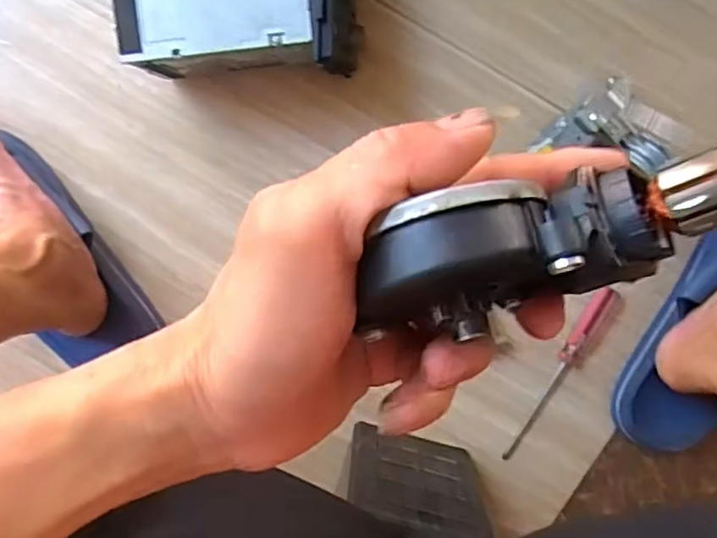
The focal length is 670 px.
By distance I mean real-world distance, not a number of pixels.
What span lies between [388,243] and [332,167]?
0.085 ft

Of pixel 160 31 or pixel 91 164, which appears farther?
pixel 91 164

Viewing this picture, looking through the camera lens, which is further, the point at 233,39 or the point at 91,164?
the point at 91,164

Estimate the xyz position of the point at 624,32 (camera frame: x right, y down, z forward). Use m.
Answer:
(0.241, -0.214, 0.600)

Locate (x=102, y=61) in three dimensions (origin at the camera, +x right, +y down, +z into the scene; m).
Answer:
(-0.238, -0.193, 0.612)

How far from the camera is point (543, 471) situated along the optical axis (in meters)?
0.670

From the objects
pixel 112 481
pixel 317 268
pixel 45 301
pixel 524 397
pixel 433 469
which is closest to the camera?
pixel 317 268

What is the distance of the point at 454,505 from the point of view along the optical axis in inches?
21.05

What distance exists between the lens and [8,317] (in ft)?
1.540

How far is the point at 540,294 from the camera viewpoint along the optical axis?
0.222 m

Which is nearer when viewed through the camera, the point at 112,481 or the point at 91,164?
the point at 112,481

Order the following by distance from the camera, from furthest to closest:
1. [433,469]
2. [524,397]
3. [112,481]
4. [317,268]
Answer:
[524,397], [433,469], [112,481], [317,268]

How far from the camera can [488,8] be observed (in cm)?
61.7

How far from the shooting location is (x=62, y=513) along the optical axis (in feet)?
0.644

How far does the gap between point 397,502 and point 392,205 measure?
409 millimetres

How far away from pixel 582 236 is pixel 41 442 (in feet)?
0.526

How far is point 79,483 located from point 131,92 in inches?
19.81

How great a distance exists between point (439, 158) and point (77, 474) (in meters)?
0.137

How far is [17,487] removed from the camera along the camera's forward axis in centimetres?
18.9

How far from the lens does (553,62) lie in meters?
0.609

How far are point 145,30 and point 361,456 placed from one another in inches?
15.69

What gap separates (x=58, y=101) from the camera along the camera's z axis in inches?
24.07

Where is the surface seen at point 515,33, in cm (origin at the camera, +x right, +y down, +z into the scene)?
(14.6, -21.9, 61.6)
